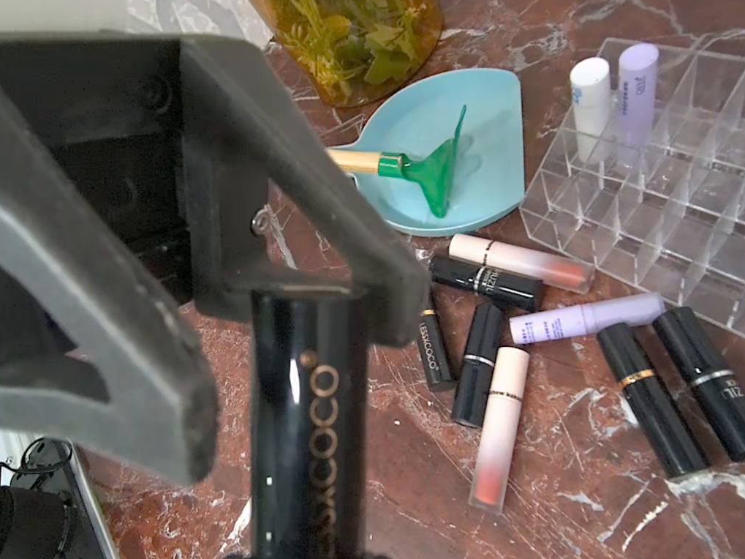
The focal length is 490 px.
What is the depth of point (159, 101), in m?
0.119
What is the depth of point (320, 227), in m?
0.099
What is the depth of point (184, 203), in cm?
13.9
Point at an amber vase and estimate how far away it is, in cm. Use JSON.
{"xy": [361, 1], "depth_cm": 44.8}
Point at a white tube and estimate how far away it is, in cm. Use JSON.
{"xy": [591, 102], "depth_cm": 28.1}
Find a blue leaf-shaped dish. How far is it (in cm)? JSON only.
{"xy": [490, 102], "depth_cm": 40.8}
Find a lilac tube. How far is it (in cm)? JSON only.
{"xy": [637, 88], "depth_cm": 25.6}
